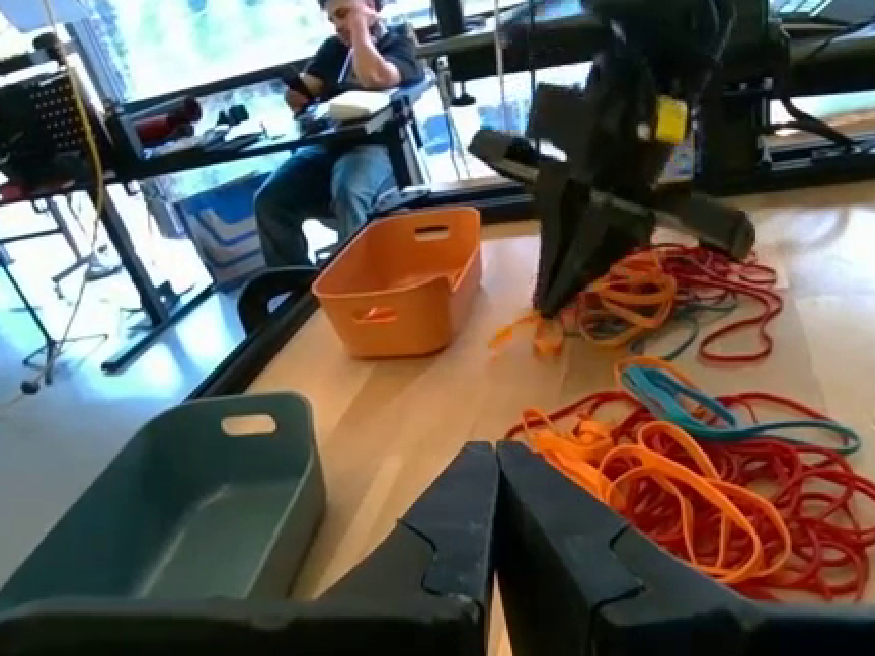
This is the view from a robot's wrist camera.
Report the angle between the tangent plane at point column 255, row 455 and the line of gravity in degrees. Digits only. 11
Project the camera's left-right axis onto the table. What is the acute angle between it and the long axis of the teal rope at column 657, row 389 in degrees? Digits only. 41
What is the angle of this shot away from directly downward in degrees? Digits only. 64
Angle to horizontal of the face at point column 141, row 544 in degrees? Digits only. 76
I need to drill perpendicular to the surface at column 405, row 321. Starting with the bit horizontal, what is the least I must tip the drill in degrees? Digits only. 0
